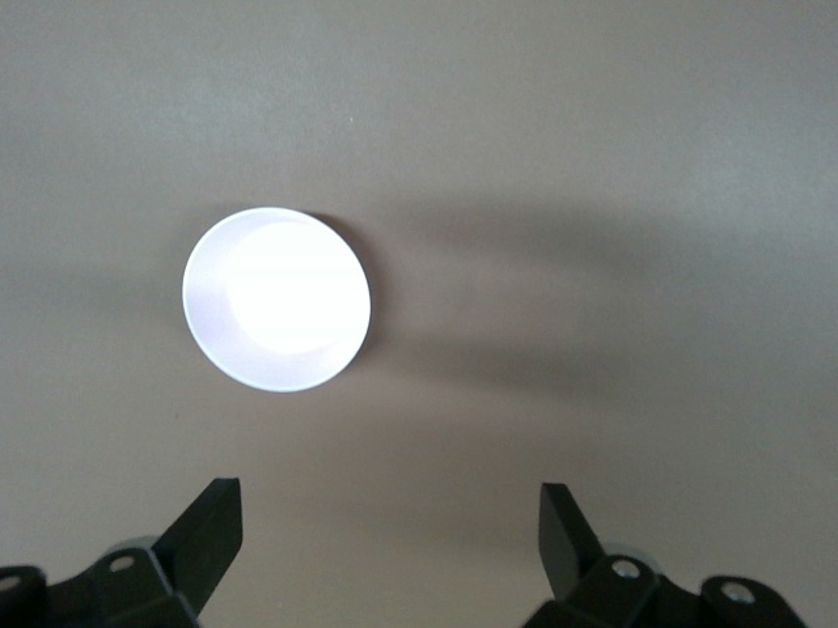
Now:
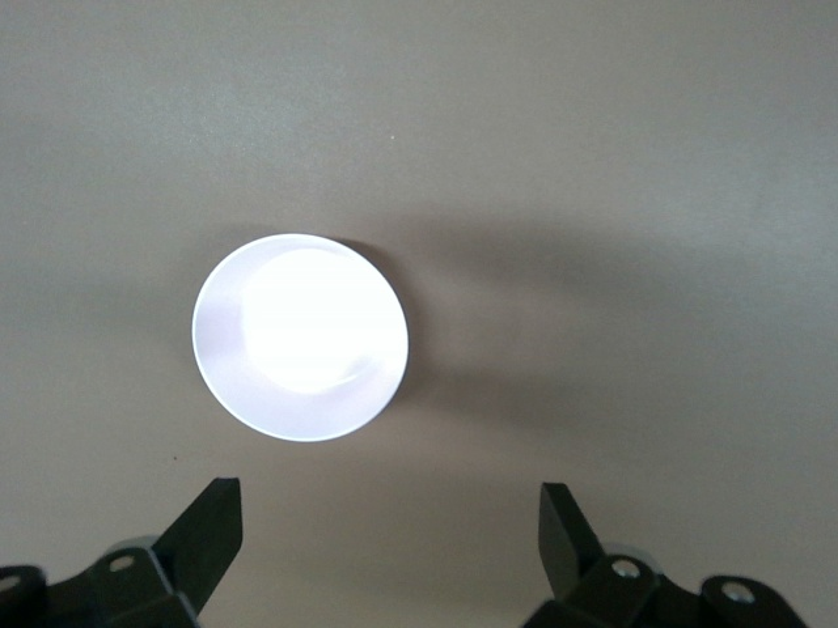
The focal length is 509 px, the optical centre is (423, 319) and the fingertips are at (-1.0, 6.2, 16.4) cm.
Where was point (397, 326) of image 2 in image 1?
[361, 288]
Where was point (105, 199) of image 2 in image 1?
[101, 186]
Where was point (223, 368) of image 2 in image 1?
[214, 330]
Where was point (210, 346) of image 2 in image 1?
[200, 310]
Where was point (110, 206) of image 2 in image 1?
[106, 192]
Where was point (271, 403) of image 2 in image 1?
[259, 360]
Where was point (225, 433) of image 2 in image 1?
[220, 390]
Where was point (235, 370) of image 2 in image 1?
[225, 333]
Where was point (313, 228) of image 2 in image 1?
[286, 203]
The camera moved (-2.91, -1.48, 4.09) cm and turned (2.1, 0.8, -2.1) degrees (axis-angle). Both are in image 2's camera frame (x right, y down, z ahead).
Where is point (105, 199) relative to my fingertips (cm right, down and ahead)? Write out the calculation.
In image 1: (101, 186)
Lens distortion: small
Corrected for the turn = (101, 186) rotated by (-2.1, -0.8, 2.1) degrees = (99, 193)
Parallax in x = 99 - 105 = -6 px, too small to triangulate
Estimated depth ≈ 30.7 cm
Right of the camera ≈ -19.4 cm
Down from the camera ≈ -7.3 cm
Offset = (right, down, depth) - fingertips = (-19.4, -7.3, 30.7) - (-1.0, 6.2, 16.4) = (-18.4, -13.5, 14.3) cm
Would the fingertips close on that exact spot? no
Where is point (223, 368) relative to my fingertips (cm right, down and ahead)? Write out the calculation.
In image 1: (214, 330)
Lens distortion: small
Corrected for the turn = (214, 330) rotated by (-2.1, -0.8, 2.1) degrees = (205, 341)
Parallax in y = 341 - 368 = -27 px
Pixels from centre = 341 - 319 = 22 px
Depth = (focal length × move down - pixels from centre × move ahead) / parallax = (509 × (-1.48) - 22 × 4.09) / (-27) = (-753.32 - 89.98) / (-27) = -843.3 / (-27) = 31.2 cm
Right of the camera = (x - centre x) × depth / focal length = (223 - 423) × 31.2 / 509 = -12.3 cm
Down from the camera = (y - centre y) × depth / focal length = (368 - 319) × 31.2 / 509 = 3.0 cm
Offset = (right, down, depth) - fingertips = (-12.3, 3.0, 31.2) - (-1.0, 6.2, 16.4) = (-11.3, -3.2, 14.8) cm
Would the fingertips close on that exact spot? no
